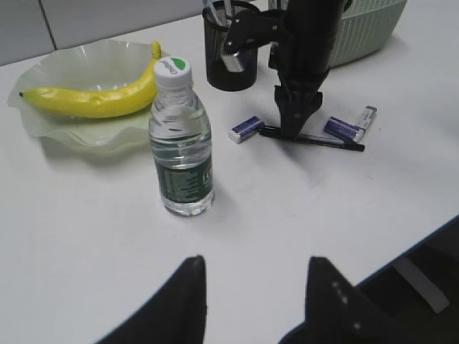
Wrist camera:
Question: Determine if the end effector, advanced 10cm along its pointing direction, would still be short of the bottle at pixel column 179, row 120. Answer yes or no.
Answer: yes

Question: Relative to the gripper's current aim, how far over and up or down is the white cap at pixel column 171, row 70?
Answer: left by 6.5cm / up by 4.2cm

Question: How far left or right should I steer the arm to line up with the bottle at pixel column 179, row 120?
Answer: left by 6.4cm

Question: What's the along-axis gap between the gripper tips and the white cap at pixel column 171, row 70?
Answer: about 23.4cm

